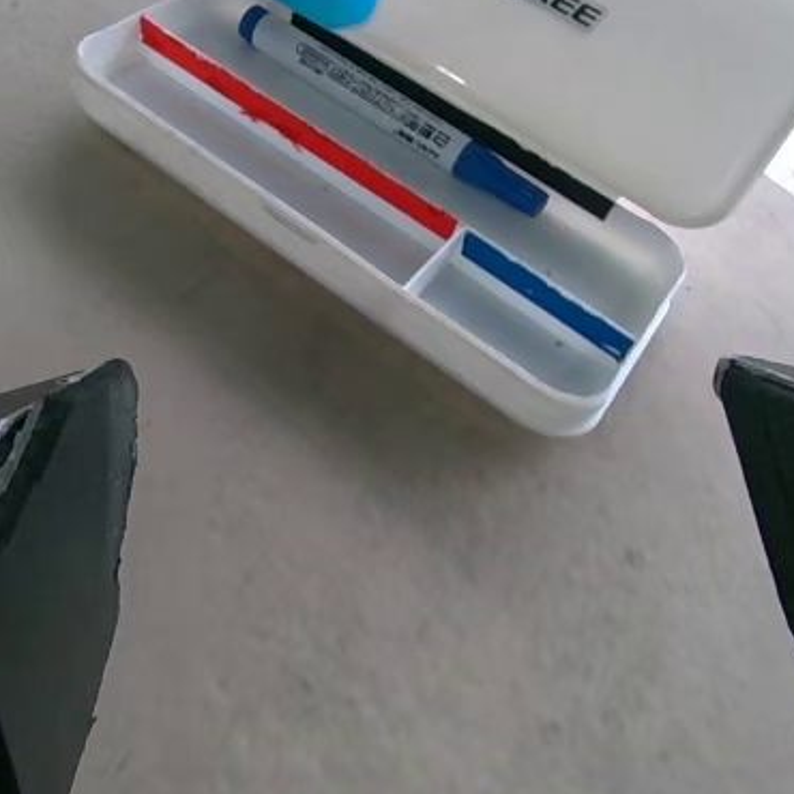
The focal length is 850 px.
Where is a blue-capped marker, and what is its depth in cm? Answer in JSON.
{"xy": [271, 35], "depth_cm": 30.2}
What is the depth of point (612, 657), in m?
0.198
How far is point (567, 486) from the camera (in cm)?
22.3
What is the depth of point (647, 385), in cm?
24.7
